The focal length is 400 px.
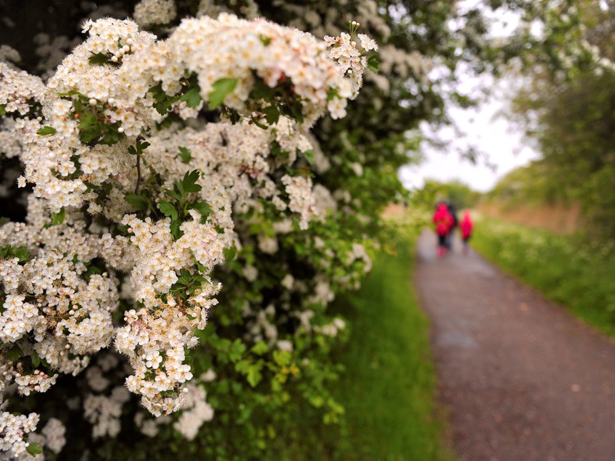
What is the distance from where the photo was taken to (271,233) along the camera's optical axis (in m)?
3.09

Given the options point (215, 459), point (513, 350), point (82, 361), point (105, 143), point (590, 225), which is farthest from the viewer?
point (590, 225)

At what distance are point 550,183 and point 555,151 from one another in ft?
4.74

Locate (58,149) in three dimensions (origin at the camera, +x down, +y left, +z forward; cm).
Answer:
(-34, 104, 172)

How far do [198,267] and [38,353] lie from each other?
2.79 feet

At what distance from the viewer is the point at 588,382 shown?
5.46m

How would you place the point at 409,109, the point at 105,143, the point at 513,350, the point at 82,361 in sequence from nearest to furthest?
the point at 105,143 < the point at 82,361 < the point at 409,109 < the point at 513,350

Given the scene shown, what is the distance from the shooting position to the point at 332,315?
507 cm

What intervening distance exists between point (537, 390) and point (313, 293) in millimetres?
3686

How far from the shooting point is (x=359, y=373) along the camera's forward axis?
5.03 m

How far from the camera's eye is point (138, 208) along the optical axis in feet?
6.31

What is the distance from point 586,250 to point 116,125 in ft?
38.7

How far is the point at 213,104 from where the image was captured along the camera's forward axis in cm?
123

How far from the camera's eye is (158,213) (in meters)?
2.04

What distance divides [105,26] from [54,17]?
5.00 feet

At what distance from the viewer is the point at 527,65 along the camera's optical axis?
554cm

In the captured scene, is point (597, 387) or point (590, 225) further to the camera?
point (590, 225)

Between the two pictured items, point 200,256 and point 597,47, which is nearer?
point 200,256

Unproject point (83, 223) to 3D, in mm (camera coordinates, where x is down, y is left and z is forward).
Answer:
(-35, 1180, 2159)

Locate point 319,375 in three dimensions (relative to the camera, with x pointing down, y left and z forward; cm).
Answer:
(119, -10, 329)

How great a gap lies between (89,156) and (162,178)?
1.35 feet

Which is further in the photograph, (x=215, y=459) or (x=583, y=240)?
(x=583, y=240)

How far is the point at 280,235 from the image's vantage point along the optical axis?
3.59 m
